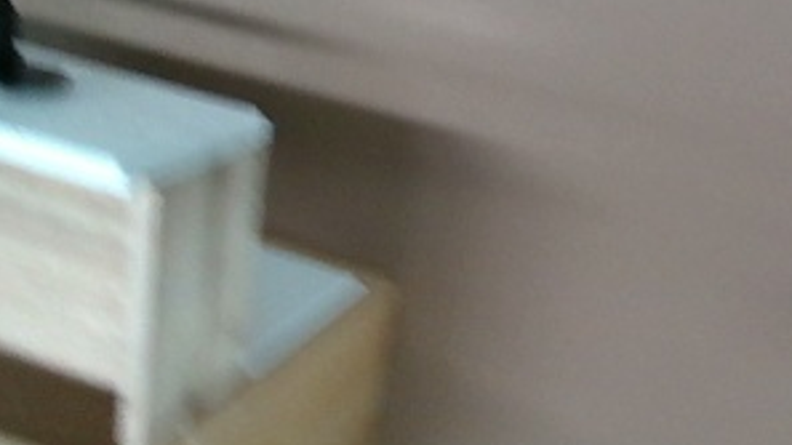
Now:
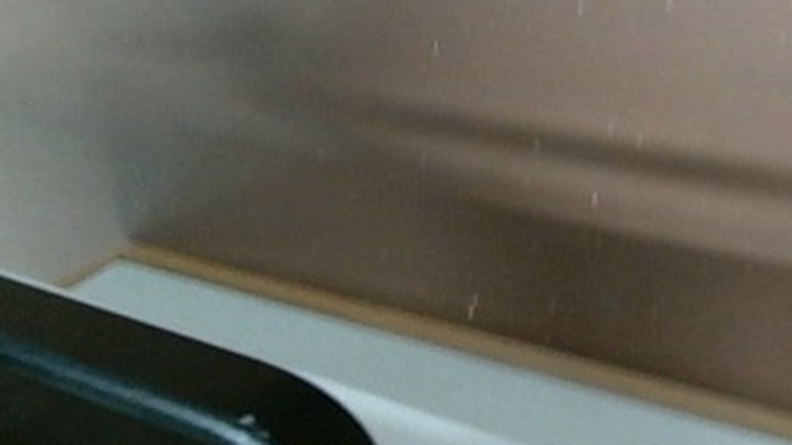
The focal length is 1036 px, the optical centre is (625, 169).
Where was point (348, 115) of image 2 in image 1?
[33, 50]
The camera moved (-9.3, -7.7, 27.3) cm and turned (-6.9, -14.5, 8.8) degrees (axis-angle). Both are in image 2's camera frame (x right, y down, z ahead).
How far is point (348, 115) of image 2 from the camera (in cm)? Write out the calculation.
Match in image 1: (33, 50)
Lens distortion: small
With the camera's turn undone = (33, 50) rotated by (6.9, 14.5, -8.8) degrees = (317, 6)
Disparity in y = 6 − 115 = -109 px
Pixels from centre = 6 − 169 = -163 px
Depth = (focal length × move down − pixels from centre × move ahead) ÷ disparity = (1036 × (-7.7) − (-163) × 27.3) ÷ (-109) = (-7977.2 − (-4449.9)) ÷ (-109) = -3527.3 ÷ (-109) = 32.4 cm
